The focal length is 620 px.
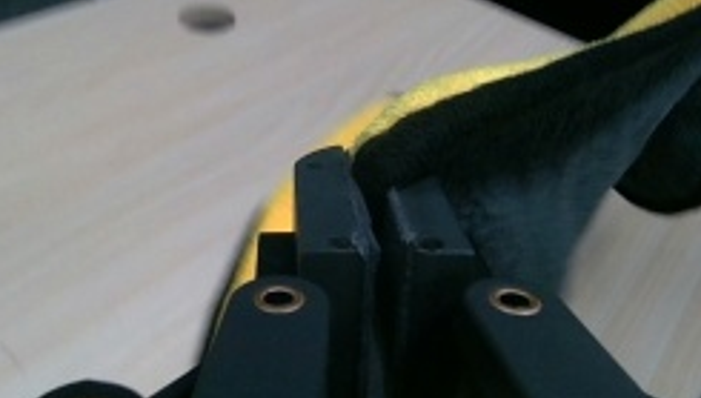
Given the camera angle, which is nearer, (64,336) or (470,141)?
(470,141)

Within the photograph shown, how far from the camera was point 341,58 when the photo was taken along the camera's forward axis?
0.508 meters

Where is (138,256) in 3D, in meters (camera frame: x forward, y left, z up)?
(0.326, 0.113, -0.030)

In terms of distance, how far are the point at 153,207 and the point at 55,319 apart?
0.283 ft

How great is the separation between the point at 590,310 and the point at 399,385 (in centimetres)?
29.9

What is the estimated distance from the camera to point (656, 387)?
1.061 feet

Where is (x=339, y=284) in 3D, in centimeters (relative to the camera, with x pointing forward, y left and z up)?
(8.0, 0.2, -1.1)

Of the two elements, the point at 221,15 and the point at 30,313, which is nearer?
the point at 30,313

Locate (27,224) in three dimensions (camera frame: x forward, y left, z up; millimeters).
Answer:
(329, 178, -14)

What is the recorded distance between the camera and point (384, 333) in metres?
0.088

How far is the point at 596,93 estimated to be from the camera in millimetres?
105

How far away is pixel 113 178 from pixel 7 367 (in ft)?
0.425

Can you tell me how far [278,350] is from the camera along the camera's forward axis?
2.46 inches

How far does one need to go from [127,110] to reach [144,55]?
0.073 metres

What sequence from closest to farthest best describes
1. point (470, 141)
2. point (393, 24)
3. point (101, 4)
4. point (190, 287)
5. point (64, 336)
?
point (470, 141), point (64, 336), point (190, 287), point (101, 4), point (393, 24)

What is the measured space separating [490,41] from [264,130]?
10.10 inches

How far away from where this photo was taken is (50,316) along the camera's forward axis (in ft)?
0.958

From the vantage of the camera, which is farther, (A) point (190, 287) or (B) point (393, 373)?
(A) point (190, 287)

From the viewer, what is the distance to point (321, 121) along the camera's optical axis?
44.0 centimetres

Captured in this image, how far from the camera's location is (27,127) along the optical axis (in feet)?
1.268

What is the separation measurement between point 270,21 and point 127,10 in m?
0.125

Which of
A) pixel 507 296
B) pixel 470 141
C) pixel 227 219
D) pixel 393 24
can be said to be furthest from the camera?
pixel 393 24

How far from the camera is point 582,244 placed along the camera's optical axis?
1.285ft
